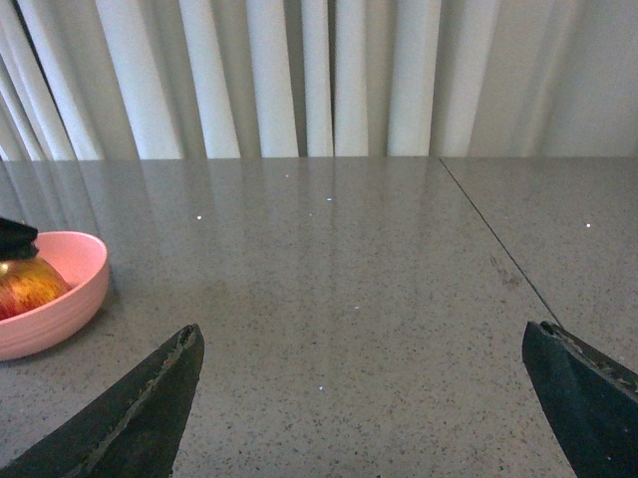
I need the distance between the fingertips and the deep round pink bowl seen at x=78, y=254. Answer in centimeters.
35.2
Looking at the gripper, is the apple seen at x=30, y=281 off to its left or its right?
left
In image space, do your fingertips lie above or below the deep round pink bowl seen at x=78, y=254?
below
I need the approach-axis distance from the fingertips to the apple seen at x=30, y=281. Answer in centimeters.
16.3
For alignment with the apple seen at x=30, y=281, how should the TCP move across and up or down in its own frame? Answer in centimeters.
left: 22.4 and down: 10.1
